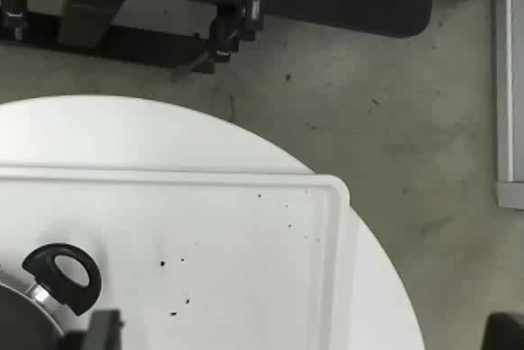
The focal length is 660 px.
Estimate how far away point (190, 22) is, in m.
1.556
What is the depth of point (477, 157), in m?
1.816
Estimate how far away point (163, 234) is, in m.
0.803
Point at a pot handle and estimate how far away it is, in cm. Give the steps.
Location: (67, 291)
Endpoints: (39, 247), (96, 300)
Span in the image = sqrt((96 - 39)**2 + (300 - 247)**2) = 78 px
Actual span ~ 8.0 cm
Distance = focal length * actual span / span in the image = 660 * 8.0 / 78 = 67.7 cm
